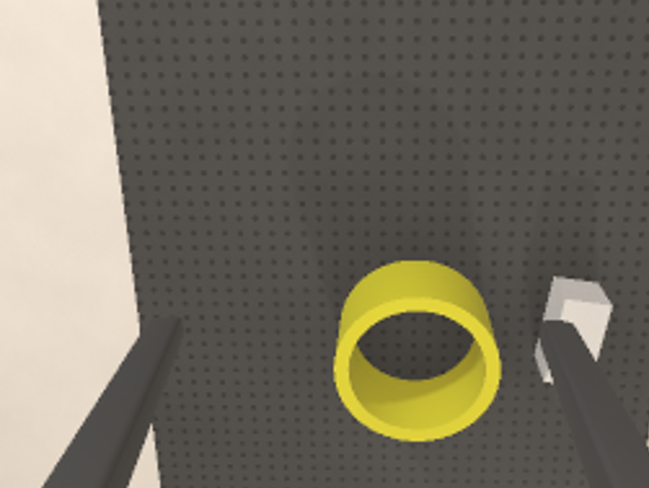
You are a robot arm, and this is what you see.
[INFO] Euclidean distance pixel 272,50 to the block at 577,308: 22 centimeters.
[INFO] Euclidean distance pixel 593,71 to pixel 156,125: 24 centimeters.
[INFO] Euclidean distance pixel 252,274 to pixel 156,101: 12 centimeters.
[INFO] Euclidean distance pixel 246,50 to pixel 414,197: 13 centimeters.
[INFO] the block at 577,308 z distance from camera: 38 centimeters.
[INFO] pixel 414,197 range from camera: 39 centimeters.
